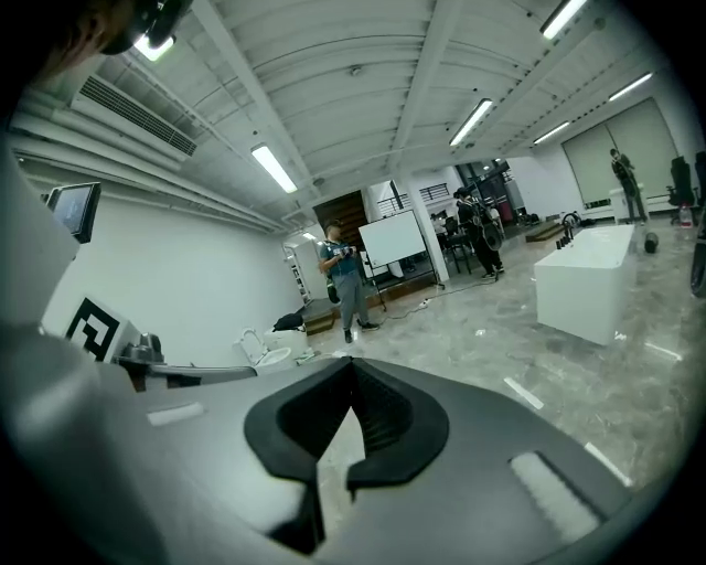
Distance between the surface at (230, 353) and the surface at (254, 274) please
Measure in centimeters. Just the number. 156
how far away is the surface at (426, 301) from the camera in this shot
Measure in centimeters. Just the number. 270
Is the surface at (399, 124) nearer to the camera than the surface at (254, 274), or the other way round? surface at (399, 124)
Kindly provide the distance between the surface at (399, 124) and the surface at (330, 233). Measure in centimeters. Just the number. 200
